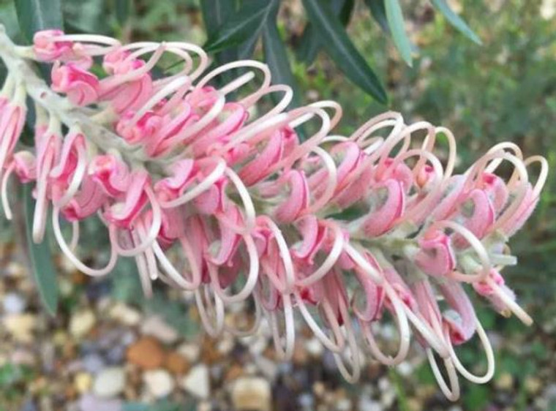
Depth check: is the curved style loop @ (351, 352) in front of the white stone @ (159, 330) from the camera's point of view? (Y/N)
Y

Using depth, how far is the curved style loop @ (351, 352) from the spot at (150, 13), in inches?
21.2 inches

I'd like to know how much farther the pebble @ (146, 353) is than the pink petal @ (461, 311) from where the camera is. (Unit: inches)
17.0 inches

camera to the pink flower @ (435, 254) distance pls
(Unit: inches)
13.5 inches

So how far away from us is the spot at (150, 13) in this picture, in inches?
34.3 inches

